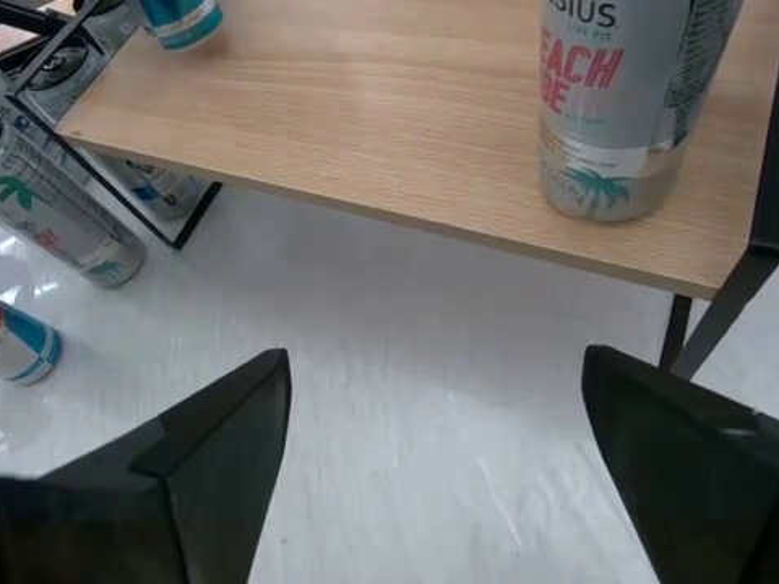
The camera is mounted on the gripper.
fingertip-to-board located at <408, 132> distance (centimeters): 19
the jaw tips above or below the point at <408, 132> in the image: below
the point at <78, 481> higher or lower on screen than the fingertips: lower
